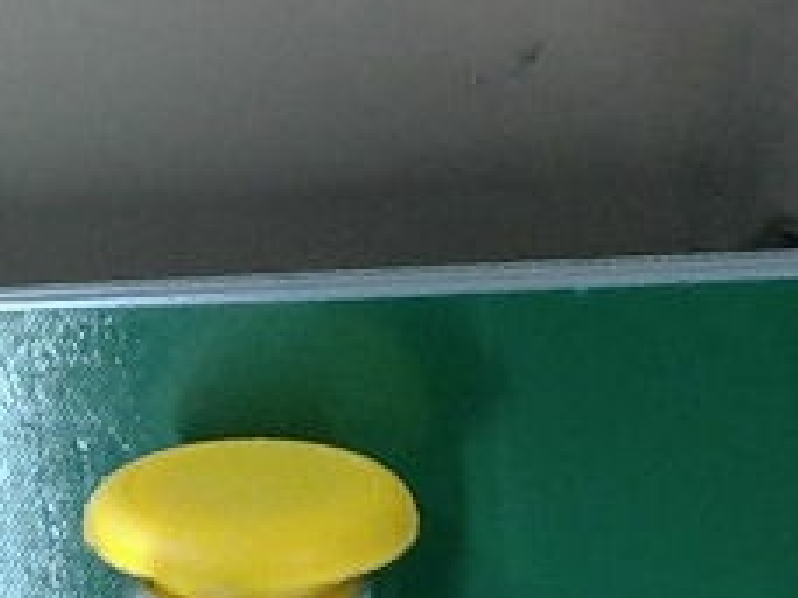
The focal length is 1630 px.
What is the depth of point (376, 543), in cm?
20.3
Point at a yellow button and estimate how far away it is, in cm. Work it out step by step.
Location: (232, 526)
Edges: (85, 529), (414, 529)
Span in the image = 414 - 85 = 329 px
Physical span: about 4.2 cm
Distance from the camera = focal length * physical span / span in the image = 1630 * 4.2 / 329 = 20.8 cm
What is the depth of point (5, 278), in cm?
29.1
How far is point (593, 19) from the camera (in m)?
0.273
